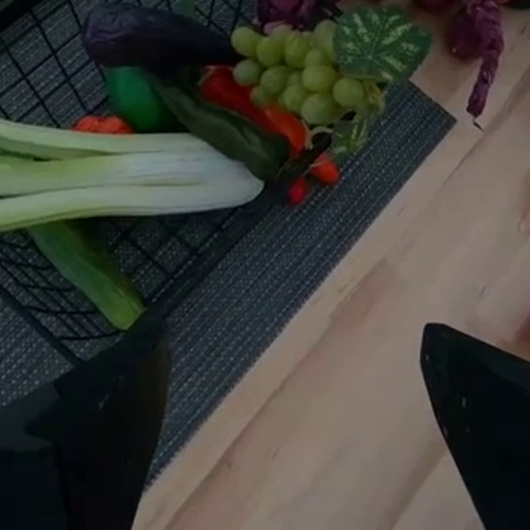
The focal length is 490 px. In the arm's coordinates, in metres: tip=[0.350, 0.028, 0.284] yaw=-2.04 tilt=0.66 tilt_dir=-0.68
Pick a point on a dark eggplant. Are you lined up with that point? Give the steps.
Dark eggplant: at (152, 39)
Going straight down, the gripper lands at: (214, 395)
Gap right in the image ~ -0.055 m
Gap up in the image ~ 0.229 m
Image right, in the arm's axes = (cos(yaw), sin(yaw)) = (cos(-2.04), sin(-2.04)) = (-0.452, -0.892)
Image up, in the arm's axes = (-sin(yaw), cos(yaw)) = (0.892, -0.452)
Move = gap right * image right + gap up * image up = -0.055 * (-0.452, -0.892) + 0.229 * (0.892, -0.452) = (0.229, -0.054) m
New position = tip + move = (0.350, 0.028) + (0.229, -0.054) = (0.579, -0.026) m
Length of the move = sqrt(0.229**2 + (-0.054)**2) = 0.235 m
Lined up (within 0.02 m)? 0.235 >= 0.02, so no
